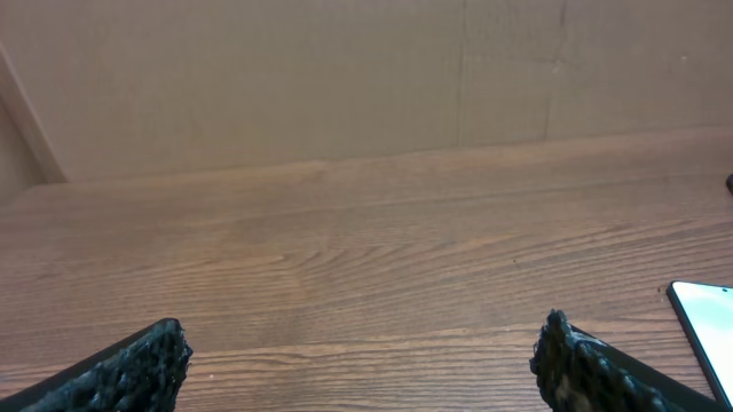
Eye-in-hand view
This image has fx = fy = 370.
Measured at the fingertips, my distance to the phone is 12.9 inches.
